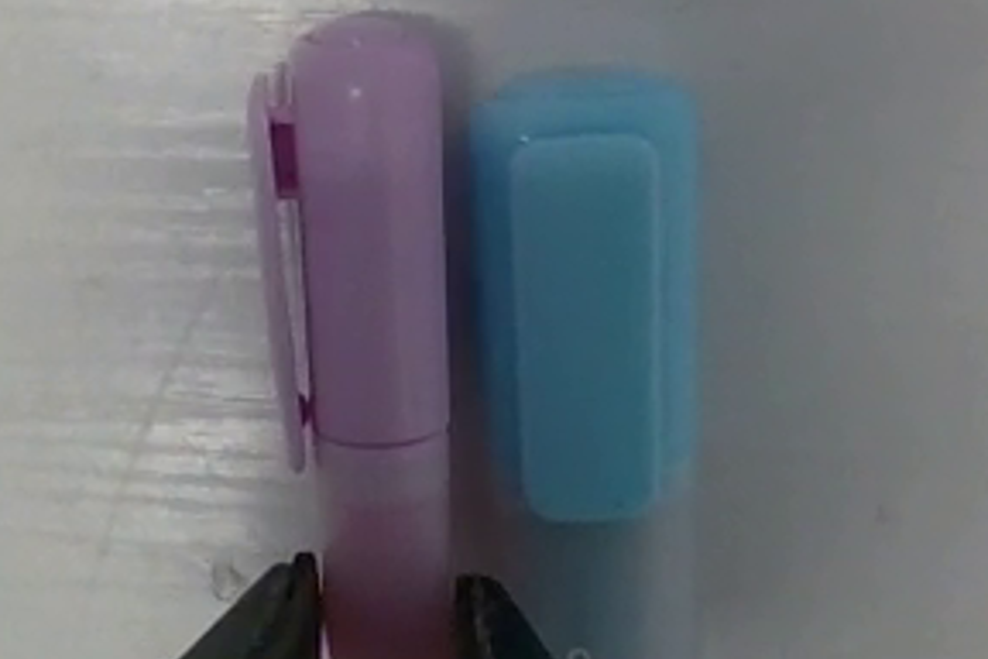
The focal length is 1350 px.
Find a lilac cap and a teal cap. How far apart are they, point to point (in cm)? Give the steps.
Lilac cap: at (348, 125), depth ≈ 12.7 cm
Teal cap: at (584, 152), depth ≈ 13.2 cm
Difference across the image ≈ 2.3 cm
Depth difference = 13.2 - 12.7 = 0.5 cm
Straight-line distance = √(difference across the image² + depth difference²) = √(2.3² + 0.5²) = 2.4 cm
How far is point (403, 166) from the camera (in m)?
0.130
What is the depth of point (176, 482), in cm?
16.2
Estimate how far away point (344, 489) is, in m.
0.144
